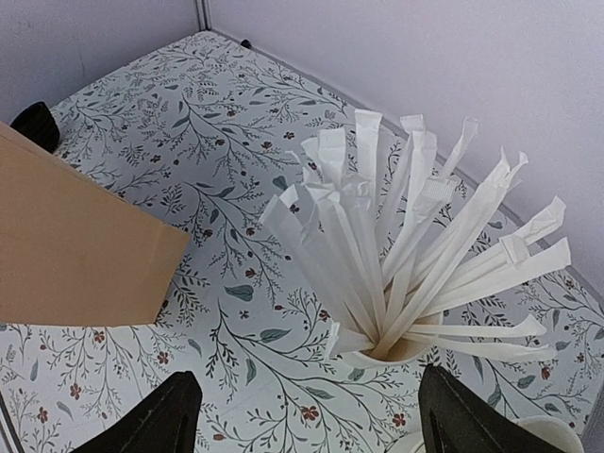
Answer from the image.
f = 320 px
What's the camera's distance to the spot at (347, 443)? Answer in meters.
0.26 m
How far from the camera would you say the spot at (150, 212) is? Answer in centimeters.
40 cm
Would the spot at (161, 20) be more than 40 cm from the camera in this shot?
yep
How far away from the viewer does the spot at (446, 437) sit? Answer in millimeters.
75 mm
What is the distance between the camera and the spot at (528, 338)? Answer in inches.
12 in
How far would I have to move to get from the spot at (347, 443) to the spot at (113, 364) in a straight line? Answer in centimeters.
26 cm
